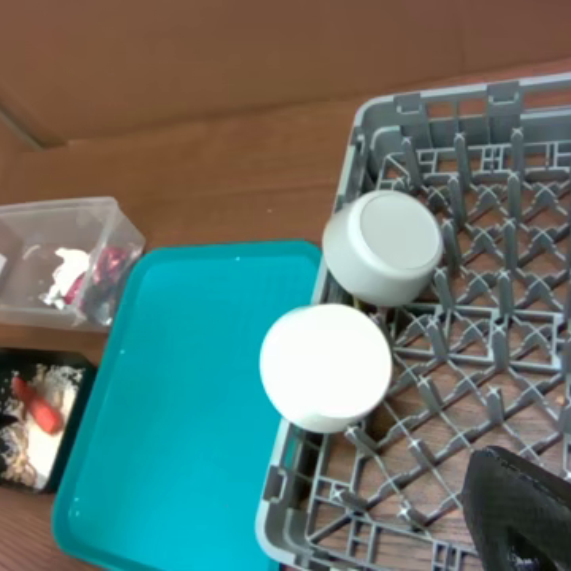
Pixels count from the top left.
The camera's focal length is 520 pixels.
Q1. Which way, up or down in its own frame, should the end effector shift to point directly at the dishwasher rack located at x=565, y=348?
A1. It's down in the gripper's frame.

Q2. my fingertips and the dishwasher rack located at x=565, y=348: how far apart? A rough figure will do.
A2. Distance is 42 cm.

